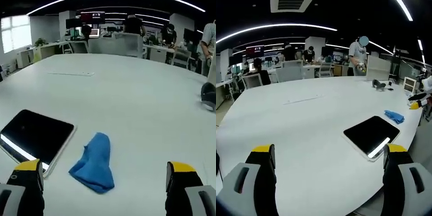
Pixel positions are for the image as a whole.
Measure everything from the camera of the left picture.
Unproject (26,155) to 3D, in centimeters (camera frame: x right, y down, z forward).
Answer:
(-17.9, 10.7, 19.5)

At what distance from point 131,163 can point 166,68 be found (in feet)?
2.758

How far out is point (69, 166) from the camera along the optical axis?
0.651 feet

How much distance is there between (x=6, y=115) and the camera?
30.0cm

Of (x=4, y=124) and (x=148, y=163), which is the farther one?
(x=4, y=124)

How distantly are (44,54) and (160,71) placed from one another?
3732 millimetres

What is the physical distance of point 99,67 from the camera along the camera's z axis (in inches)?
27.23

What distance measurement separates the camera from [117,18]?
3.524 meters

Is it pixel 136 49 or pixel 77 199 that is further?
pixel 136 49

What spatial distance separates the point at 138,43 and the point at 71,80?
1.477 meters

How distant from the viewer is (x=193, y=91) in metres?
0.515

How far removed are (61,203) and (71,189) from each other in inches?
1.36

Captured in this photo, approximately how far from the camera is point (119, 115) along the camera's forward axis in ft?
1.094

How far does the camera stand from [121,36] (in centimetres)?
132.2

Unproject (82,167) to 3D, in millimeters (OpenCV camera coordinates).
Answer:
(-45, 110, 190)

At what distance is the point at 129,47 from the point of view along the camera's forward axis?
1420 millimetres

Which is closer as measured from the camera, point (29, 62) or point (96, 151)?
point (96, 151)

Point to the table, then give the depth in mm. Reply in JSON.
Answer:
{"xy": [148, 109], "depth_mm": 367}
